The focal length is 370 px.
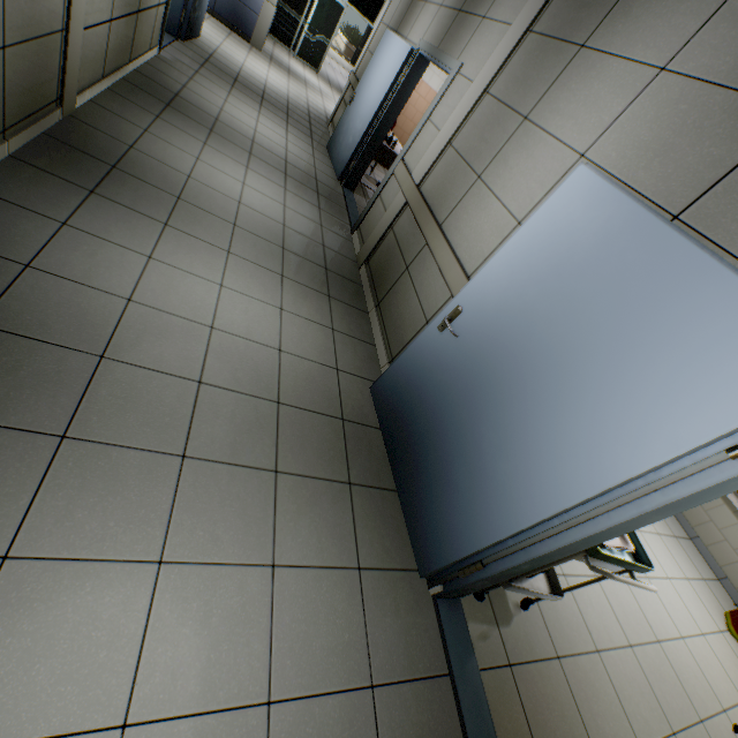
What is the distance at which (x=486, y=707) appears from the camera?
6.30ft

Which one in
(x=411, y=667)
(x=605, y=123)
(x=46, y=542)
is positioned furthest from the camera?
(x=605, y=123)

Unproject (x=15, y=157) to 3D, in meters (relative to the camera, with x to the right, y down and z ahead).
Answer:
(-2.41, -1.44, 2.52)

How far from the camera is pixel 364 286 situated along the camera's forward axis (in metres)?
4.23

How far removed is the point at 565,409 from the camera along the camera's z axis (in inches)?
67.6

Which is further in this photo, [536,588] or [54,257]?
[536,588]

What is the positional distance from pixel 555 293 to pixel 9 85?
11.4 feet

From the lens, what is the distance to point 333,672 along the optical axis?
1.66 m

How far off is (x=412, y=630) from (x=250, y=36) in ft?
41.2

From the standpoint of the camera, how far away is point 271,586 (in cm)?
174

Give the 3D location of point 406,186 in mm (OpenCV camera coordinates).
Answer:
(408, -1991, 4020)

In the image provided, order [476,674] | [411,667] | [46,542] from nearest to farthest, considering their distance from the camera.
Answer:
1. [46,542]
2. [411,667]
3. [476,674]

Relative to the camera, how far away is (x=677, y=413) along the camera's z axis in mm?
1376

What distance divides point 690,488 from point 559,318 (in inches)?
34.3

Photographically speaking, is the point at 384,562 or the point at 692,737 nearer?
the point at 384,562

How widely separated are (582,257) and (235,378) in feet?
6.86

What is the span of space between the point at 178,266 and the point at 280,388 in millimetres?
1215

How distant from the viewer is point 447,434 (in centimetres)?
226

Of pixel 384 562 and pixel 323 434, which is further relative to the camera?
pixel 323 434

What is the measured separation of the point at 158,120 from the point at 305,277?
246 centimetres

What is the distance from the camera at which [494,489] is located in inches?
75.7

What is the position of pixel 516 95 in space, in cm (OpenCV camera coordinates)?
(118, -219, 296)

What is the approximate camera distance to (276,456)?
2.19m
